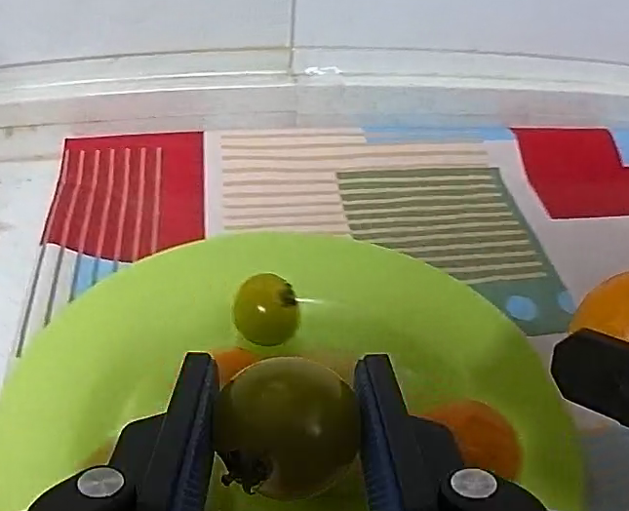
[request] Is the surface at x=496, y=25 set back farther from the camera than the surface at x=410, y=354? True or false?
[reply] true
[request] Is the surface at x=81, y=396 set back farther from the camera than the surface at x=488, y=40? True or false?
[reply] false
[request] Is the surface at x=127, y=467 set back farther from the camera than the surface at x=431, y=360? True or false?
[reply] false
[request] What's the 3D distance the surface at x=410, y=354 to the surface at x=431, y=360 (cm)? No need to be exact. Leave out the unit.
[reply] 1
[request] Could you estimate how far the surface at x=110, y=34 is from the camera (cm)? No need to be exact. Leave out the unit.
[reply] 33
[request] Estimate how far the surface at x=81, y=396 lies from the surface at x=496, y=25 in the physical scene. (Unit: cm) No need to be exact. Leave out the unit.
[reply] 34
